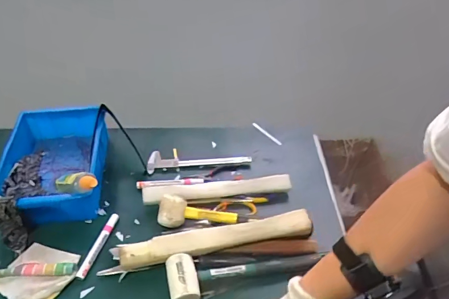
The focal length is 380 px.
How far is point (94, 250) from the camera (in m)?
0.69
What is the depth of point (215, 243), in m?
0.64
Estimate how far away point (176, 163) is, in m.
0.84
